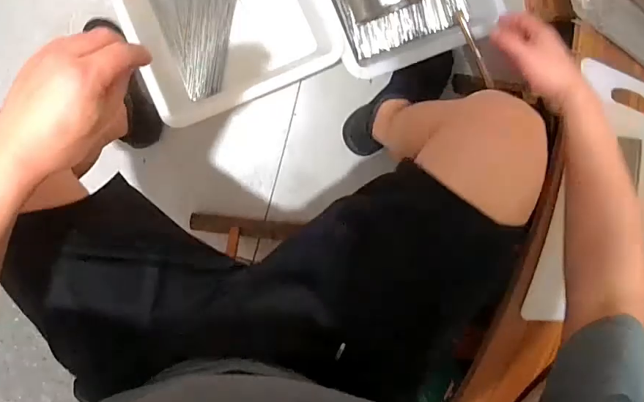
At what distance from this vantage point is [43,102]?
0.242m

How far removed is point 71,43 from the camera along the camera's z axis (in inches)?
10.59

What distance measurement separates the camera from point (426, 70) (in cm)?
80.3

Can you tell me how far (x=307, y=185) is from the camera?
861 millimetres

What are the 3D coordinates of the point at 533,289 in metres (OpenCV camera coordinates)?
(0.324, 0.135, 0.615)

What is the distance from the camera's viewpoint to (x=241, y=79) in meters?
0.781

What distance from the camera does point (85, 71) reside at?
0.251 m

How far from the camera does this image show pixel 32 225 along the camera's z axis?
0.359m

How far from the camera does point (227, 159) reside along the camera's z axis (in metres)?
0.833

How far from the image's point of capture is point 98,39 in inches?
10.75
